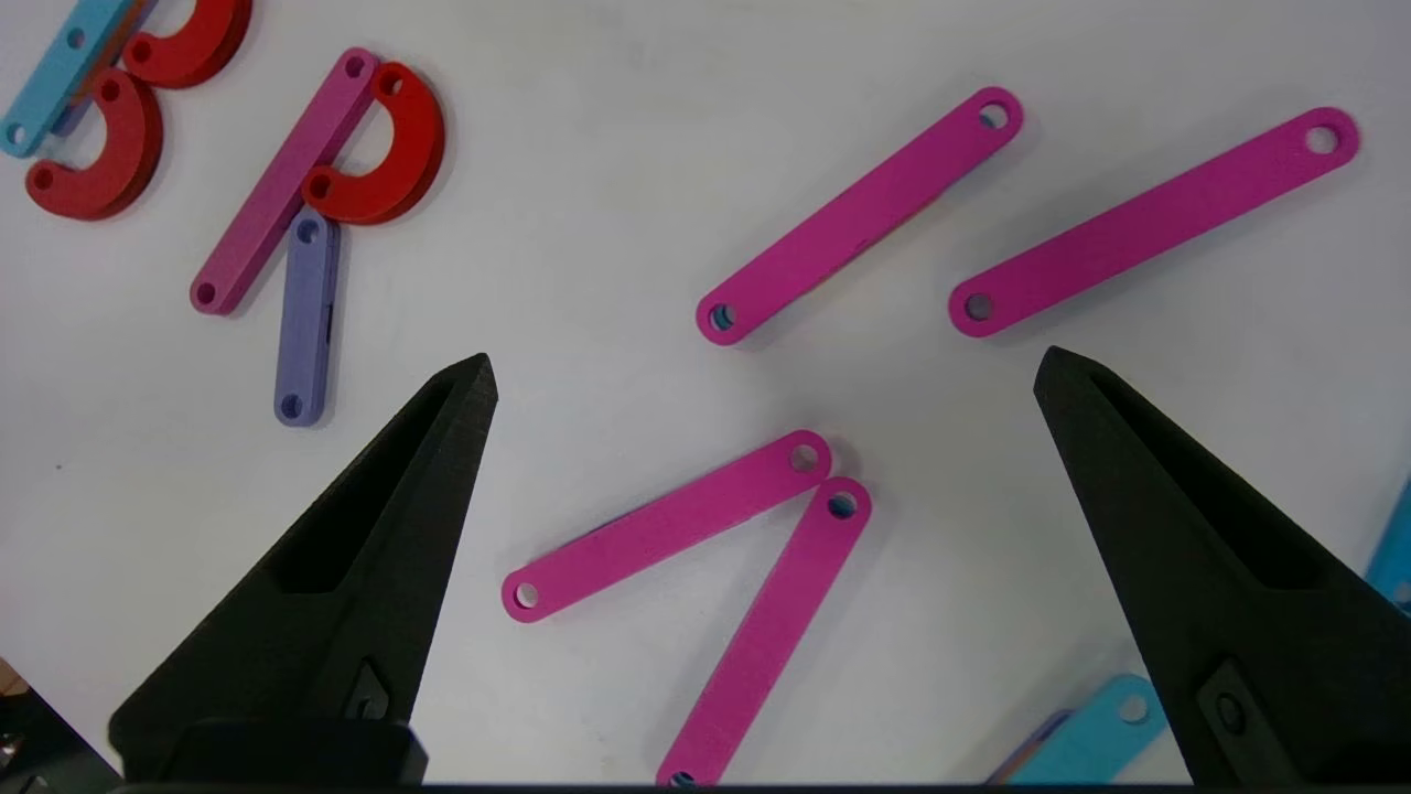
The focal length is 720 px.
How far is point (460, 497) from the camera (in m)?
0.110
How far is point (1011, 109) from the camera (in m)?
0.239
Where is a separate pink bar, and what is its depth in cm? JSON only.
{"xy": [732, 698], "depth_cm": 24.5}
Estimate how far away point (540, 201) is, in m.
0.277
